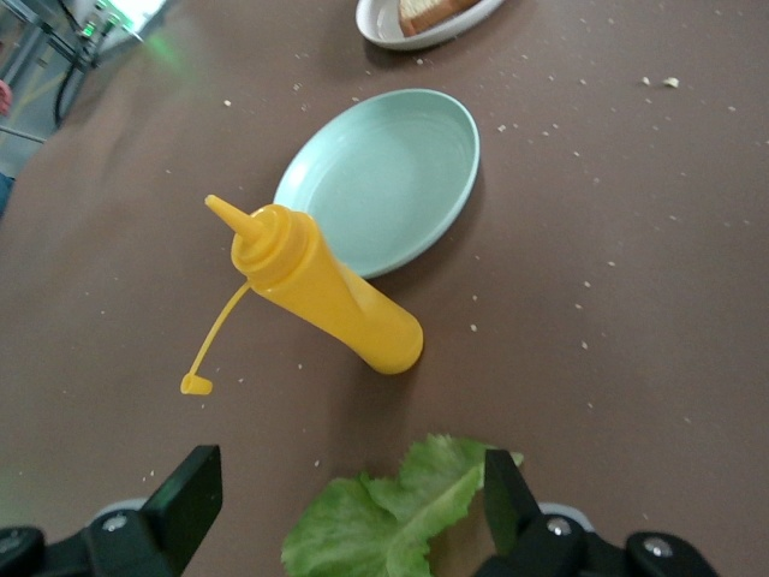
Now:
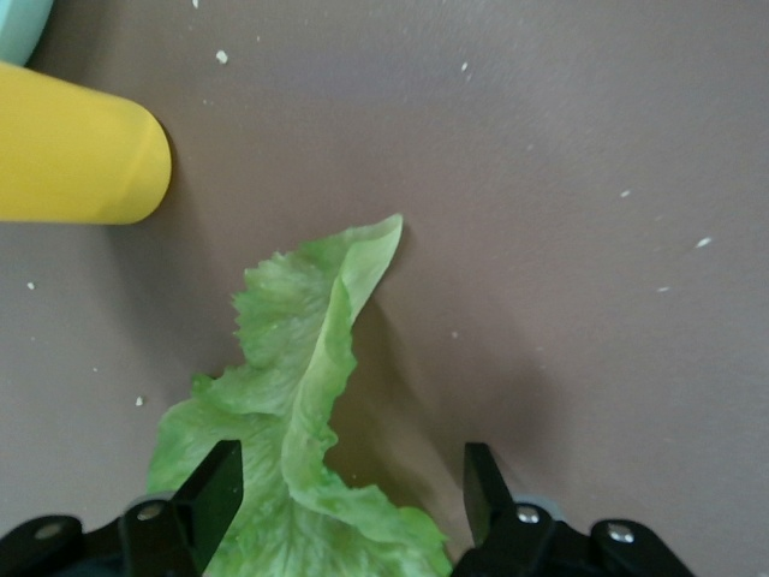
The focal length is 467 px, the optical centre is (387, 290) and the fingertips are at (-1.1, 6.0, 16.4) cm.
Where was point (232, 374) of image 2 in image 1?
[386, 481]
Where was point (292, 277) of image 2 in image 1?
[449, 451]
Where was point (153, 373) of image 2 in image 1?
[332, 452]
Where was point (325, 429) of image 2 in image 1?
[426, 541]
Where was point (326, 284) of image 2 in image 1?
[464, 466]
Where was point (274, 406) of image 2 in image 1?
[400, 513]
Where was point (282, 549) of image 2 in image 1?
out of view
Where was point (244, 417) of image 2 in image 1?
[377, 509]
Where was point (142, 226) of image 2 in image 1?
[385, 378]
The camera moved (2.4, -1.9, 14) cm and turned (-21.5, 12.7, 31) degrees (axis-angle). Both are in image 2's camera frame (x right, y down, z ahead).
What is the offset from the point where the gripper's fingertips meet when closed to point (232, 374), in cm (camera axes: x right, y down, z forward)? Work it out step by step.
Same point in image 1: (386, 481)
Lens distortion: small
With the camera's turn undone = (386, 481) rotated by (21.5, -12.7, -31) degrees = (337, 306)
Disparity in x = 337 - 232 = 105 px
Pixels from centre = 337 - 387 = -50 px
Depth = (focal length × move right - pixels from centre × move ahead) / disparity = (467 × 2.4 - (-50) × 14) / 105 = (1120.8 - (-700)) / 105 = 1820.8 / 105 = 17.3 cm
Right of the camera = (x - centre x) × depth / focal length = (232 - 387) × 17.3 / 467 = -5.7 cm
Down from the camera = (y - centre y) × depth / focal length = (374 - 290) × 17.3 / 467 = 3.1 cm
Offset = (right, down, depth) - fingertips = (-5.7, 3.1, 17.3) - (-1.1, 6.0, 16.4) = (-4.6, -2.9, 0.9) cm
Would closing now pinch that exact spot? no
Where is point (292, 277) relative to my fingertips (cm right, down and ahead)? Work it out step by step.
Same point in image 1: (449, 451)
Lens distortion: small
With the camera's turn undone = (449, 451) rotated by (21.5, -12.7, -31) degrees = (373, 252)
Disparity in x = 373 - 292 = 81 px
Pixels from centre = 373 - 387 = -14 px
Depth = (focal length × move right - pixels from centre × move ahead) / disparity = (467 × 2.4 - (-14) × 14) / 81 = (1120.8 - (-196)) / 81 = 1316.8 / 81 = 16.3 cm
Right of the camera = (x - centre x) × depth / focal length = (292 - 387) × 16.3 / 467 = -3.3 cm
Down from the camera = (y - centre y) × depth / focal length = (277 - 290) × 16.3 / 467 = -0.5 cm
Offset = (right, down, depth) - fingertips = (-3.3, -0.5, 16.3) - (-1.1, 6.0, 16.4) = (-2.2, -6.5, -0.1) cm
Would closing now pinch that exact spot? no
